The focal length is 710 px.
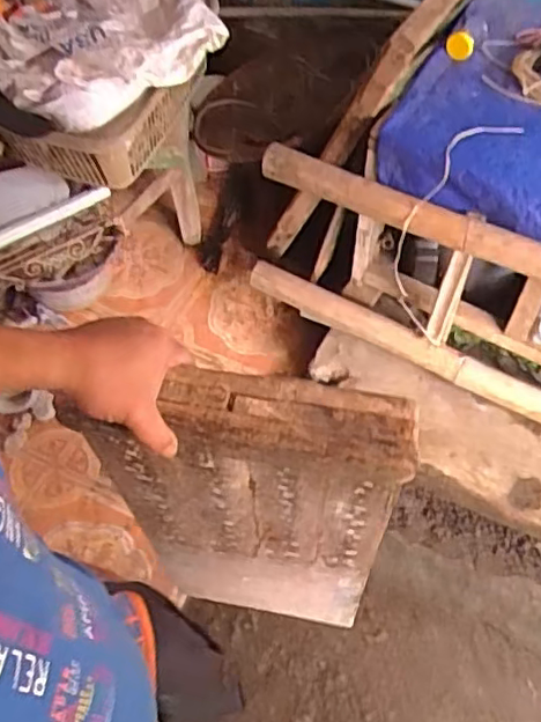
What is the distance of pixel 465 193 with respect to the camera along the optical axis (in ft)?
4.479

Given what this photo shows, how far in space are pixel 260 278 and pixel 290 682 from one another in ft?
2.918

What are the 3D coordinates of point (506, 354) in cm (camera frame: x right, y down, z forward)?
(55.7, -1.5, 163.2)

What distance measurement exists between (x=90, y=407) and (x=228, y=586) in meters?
0.666

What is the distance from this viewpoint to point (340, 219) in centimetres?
164.4

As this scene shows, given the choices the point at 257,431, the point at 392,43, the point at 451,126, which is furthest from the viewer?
the point at 451,126

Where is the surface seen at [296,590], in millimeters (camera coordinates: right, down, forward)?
(41, 351, 1081)

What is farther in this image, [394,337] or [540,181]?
[394,337]

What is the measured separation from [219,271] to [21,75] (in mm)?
667

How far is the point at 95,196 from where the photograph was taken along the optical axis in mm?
1633

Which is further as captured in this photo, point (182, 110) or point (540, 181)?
point (182, 110)

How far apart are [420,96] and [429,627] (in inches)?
42.97

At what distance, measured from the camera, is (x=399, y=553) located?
146.6cm

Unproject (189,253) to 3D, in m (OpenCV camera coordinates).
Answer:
(-0.219, -0.290, 1.943)

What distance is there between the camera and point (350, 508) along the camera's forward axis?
73.2 centimetres

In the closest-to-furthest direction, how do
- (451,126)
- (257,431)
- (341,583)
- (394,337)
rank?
(257,431) < (341,583) < (451,126) < (394,337)

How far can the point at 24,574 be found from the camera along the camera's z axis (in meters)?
0.337

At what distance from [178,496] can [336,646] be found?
770mm

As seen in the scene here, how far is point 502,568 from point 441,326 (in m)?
0.525

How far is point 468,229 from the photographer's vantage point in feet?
4.426

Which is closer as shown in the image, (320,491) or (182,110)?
(320,491)

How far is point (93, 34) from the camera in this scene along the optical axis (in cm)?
134.2

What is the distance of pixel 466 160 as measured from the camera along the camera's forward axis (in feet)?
4.321
